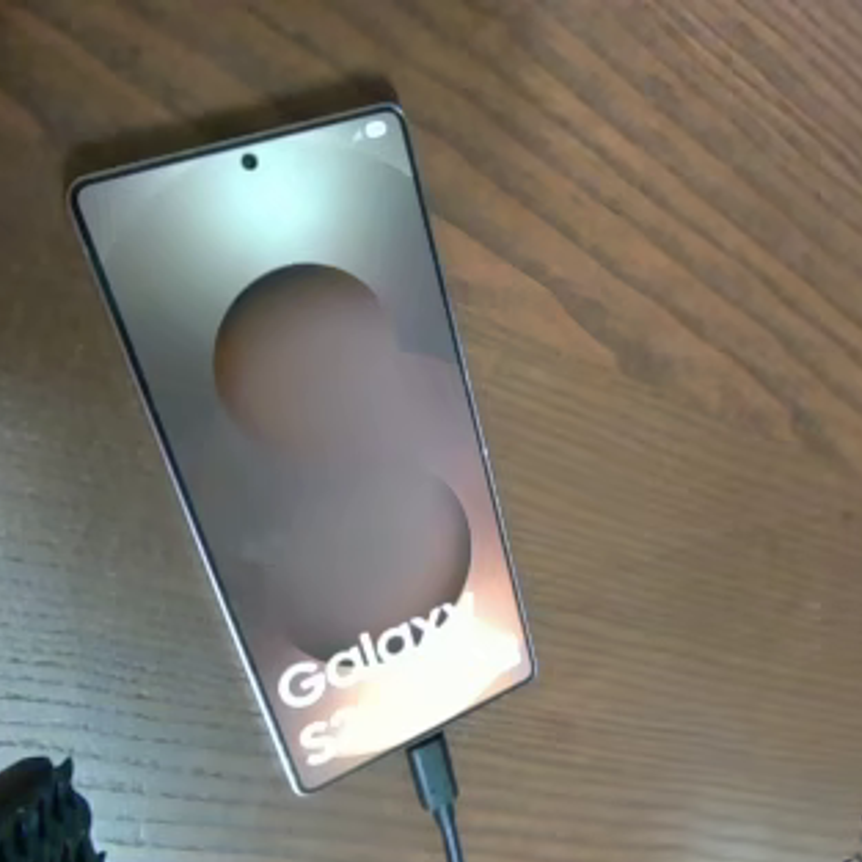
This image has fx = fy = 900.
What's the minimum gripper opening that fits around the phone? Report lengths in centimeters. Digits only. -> 7.6
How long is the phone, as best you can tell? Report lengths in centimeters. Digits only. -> 15.9
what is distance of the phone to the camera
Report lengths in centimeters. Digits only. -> 19.6
